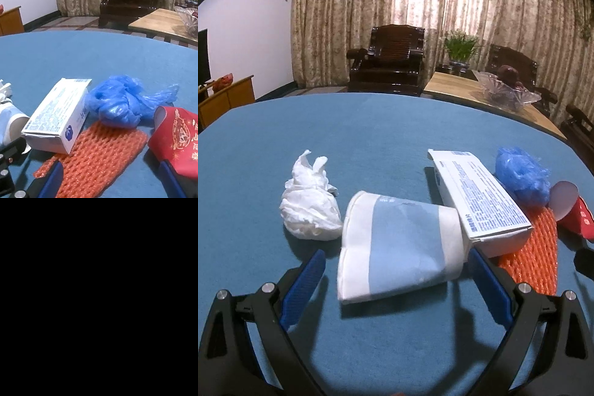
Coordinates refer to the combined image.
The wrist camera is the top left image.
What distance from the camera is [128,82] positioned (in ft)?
0.679

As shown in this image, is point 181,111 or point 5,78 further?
point 5,78

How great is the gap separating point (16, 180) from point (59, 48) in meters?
0.367

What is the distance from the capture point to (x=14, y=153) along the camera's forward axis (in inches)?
5.53

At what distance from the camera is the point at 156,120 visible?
0.177m

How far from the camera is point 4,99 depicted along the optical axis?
259mm

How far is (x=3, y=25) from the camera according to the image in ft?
5.785

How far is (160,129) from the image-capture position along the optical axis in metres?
0.148

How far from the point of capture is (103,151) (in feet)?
0.565

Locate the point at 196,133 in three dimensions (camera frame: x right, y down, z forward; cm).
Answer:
(11.9, 3.9, 16.4)

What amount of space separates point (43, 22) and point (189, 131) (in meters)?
3.472

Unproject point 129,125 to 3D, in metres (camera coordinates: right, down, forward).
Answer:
(0.035, 0.031, 0.183)

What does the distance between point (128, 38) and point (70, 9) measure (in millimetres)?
3235

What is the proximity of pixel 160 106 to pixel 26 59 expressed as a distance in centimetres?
38.5

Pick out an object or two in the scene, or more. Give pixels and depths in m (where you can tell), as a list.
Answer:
- red cup [182,141]: 0.158 m
- net [94,166]
- carton [57,116]: 0.183 m
- paper cup [4,124]: 0.181 m

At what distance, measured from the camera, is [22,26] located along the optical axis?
2070 mm

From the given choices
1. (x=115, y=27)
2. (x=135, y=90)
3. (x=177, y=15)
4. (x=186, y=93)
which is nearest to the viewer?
(x=135, y=90)

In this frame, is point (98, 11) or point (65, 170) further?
point (98, 11)
